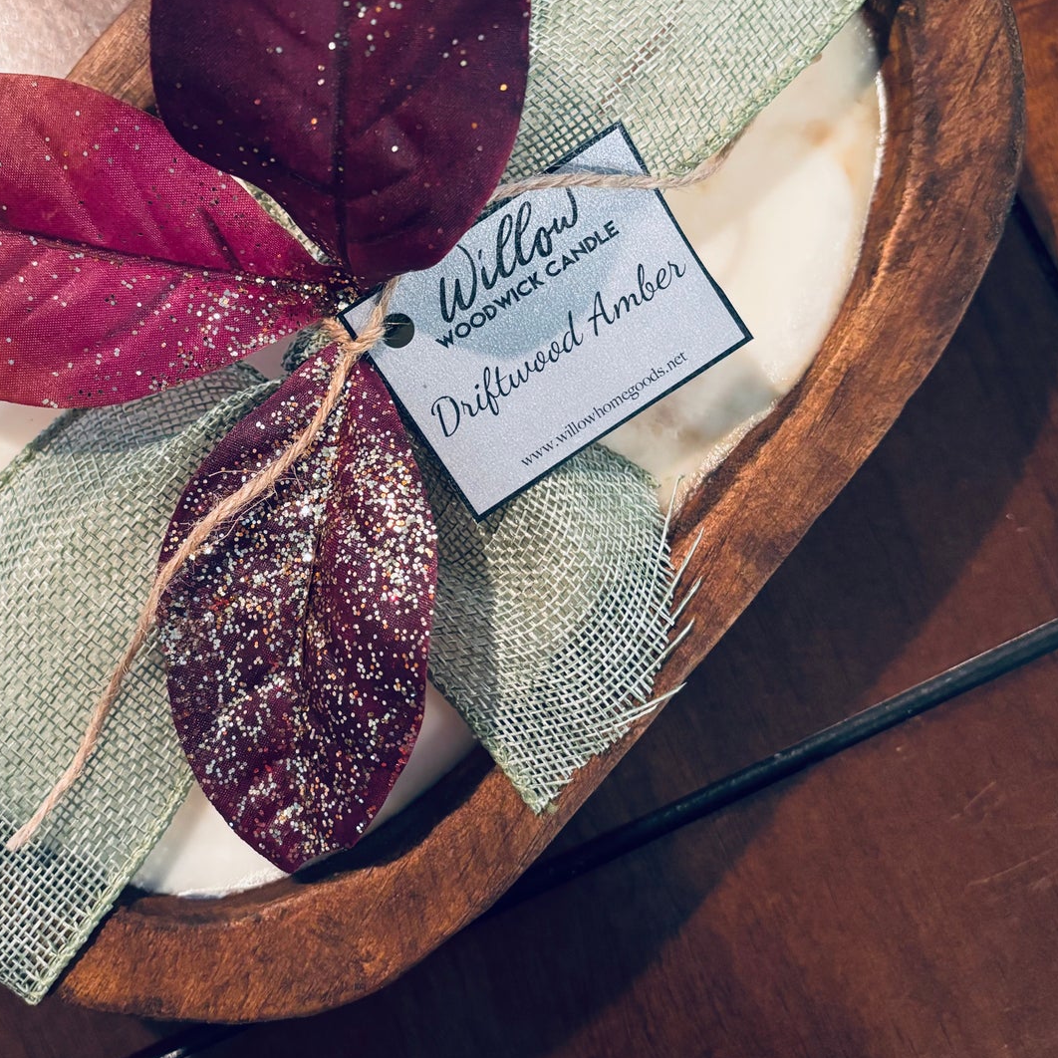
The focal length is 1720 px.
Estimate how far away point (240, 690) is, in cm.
26.1
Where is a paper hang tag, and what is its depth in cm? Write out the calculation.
Position in the image: (548, 327)
Endpoints: (413, 426), (682, 230)
Apparent size = √((682 - 413)² + (426 - 230)²) = 333 px
Physical size ≈ 5.6 cm
Distance = focal length × physical size / apparent size = 1720 × 5.6 / 333 = 28.9 cm
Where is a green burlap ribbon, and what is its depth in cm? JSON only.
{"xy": [529, 582], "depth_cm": 29.0}
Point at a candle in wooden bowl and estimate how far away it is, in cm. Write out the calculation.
Position in the image: (730, 495)
Endpoints: (68, 975), (999, 6)
Apparent size = √((999 - 68)² + (975 - 6)²) = 1344 px
Physical size ≈ 23.5 cm
Distance = focal length × physical size / apparent size = 1720 × 23.5 / 1344 = 30.1 cm
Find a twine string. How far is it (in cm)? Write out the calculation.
Position in the image: (289, 459)
Endpoints: (7, 845), (726, 148)
Apparent size = √((726 - 7)² + (845 - 148)²) = 1001 px
Physical size ≈ 15.2 cm
Distance = focal length × physical size / apparent size = 1720 × 15.2 / 1001 = 26.1 cm
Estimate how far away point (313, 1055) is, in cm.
34.4
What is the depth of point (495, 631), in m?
0.29
